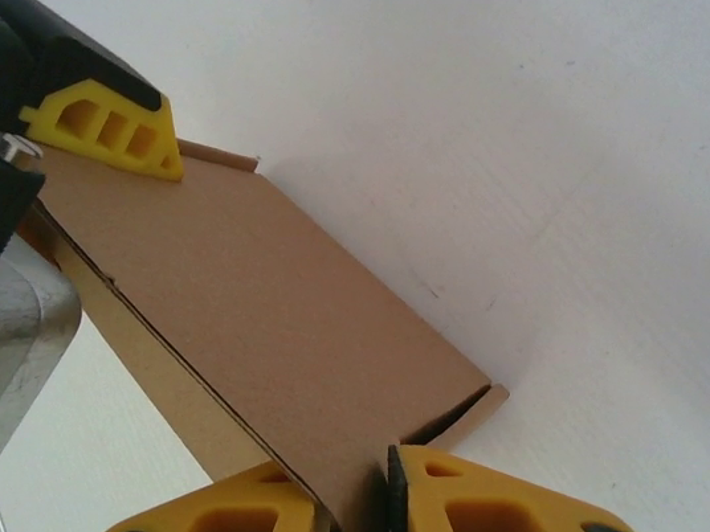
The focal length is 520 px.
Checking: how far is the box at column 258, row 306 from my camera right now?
125 mm
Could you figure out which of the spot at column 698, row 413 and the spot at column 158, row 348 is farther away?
The spot at column 698, row 413
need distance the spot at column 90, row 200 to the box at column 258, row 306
44 mm
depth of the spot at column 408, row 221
217 mm
